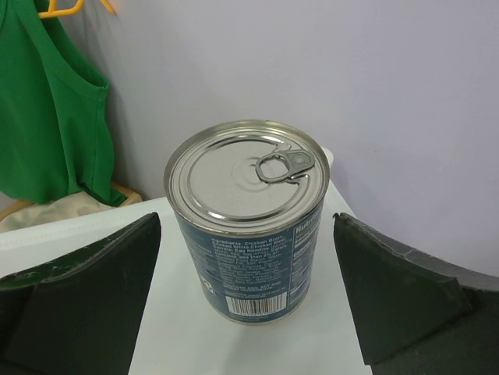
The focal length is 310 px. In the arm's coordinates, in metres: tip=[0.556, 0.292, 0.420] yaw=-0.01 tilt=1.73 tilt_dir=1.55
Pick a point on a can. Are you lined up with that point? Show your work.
Can: at (246, 181)
Where the gripper would land if lowered straight down: (245, 222)
Offset right in the picture ≈ 0.000 m
Offset up in the picture ≈ 0.019 m
Picture right, in the arm's axes = (cos(yaw), sin(yaw)) = (cos(-0.01), sin(-0.01)) = (1.000, -0.010)
Picture up, in the arm's axes = (-sin(yaw), cos(yaw)) = (0.010, 1.000)
Move = offset right × picture right + offset up × picture up = 0.000 × (1.000, -0.010) + 0.019 × (0.010, 1.000) = (0.000, 0.019) m
Goal = tip + move = (0.556, 0.292) + (0.000, 0.019) = (0.556, 0.311) m
Distance to move = √(0.000² + 0.019²) = 0.019 m
Lined up (within 0.02 m)? 0.019 < 0.02, so yes
